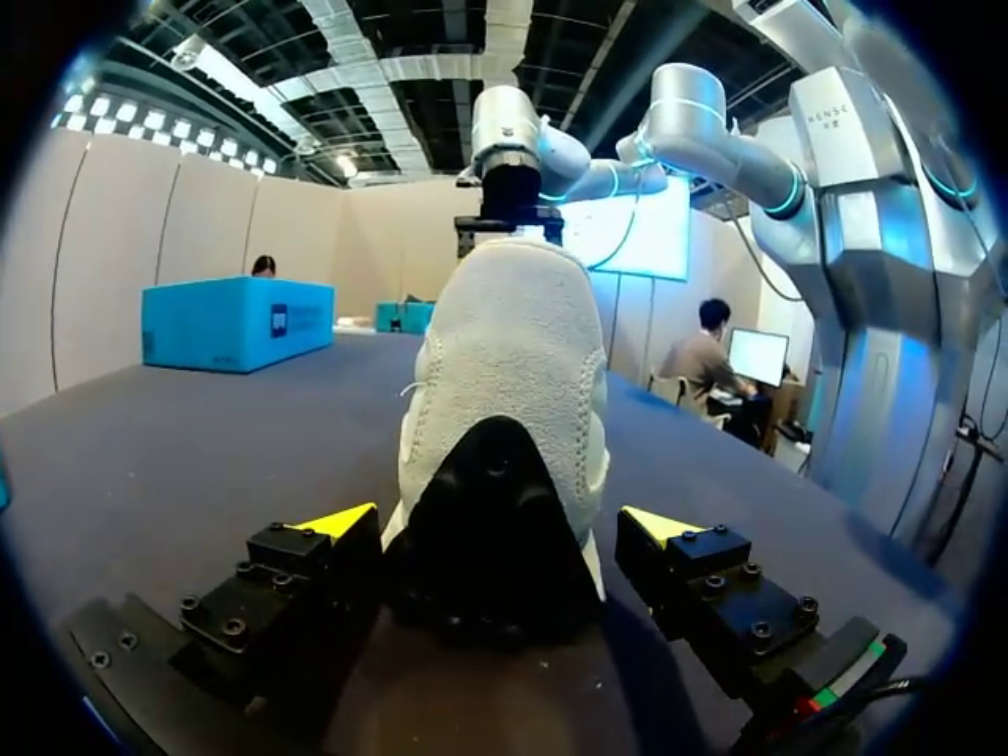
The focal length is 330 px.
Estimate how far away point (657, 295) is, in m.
1.95
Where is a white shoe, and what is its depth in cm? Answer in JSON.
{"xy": [512, 347], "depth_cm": 8.8}
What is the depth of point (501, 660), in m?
0.08
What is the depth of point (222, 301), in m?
0.35
